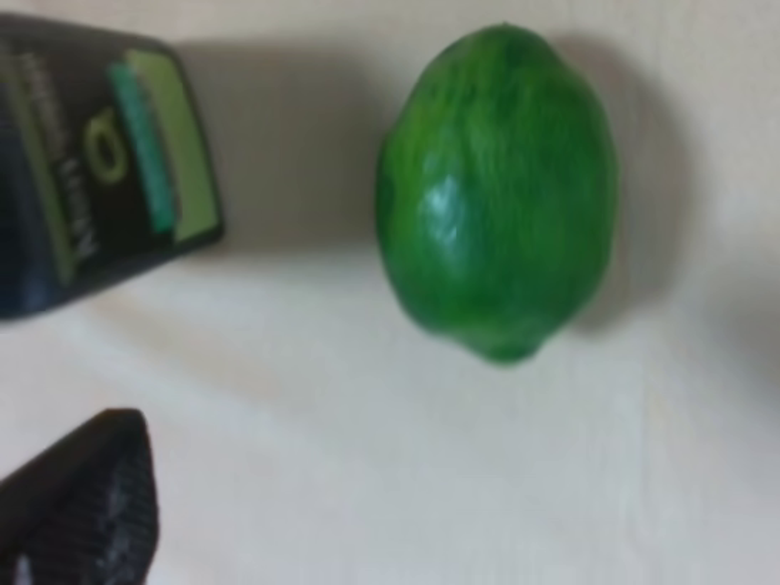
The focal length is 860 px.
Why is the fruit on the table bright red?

The fruit isn't red; it's green.

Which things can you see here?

I can see a green lime, a dark container with a green and teal label, and a black textured object at the lower left edge, all over a pale surface.

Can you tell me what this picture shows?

It's a slightly blurry view from above of a lime lying on a pale surface near a dark labelled container, with what looks like a black gripper finger in the lower left corner.

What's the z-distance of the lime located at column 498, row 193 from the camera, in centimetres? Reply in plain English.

The camera is 19.6 centimetres from the lime located at column 498, row 193.

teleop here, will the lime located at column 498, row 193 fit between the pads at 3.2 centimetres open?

no

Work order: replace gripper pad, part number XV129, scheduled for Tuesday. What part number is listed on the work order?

The part number listed is XV129.

